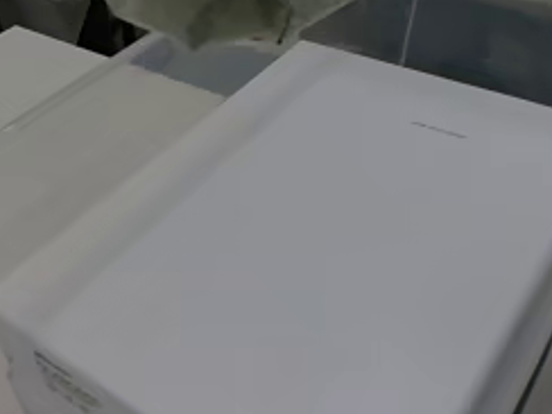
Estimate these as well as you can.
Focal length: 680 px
**Question:** Find a white block and give the pixel. Not visible? Then just say 'n/a'.
**Answer:** (345, 277)

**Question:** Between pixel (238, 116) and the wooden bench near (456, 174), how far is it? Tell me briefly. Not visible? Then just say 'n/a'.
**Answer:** n/a

**Question:** distance from camera to pixel (141, 186)? Tell me briefly.
**Answer:** In camera coordinates, pixel (141, 186) has a depth of 0.378 m.

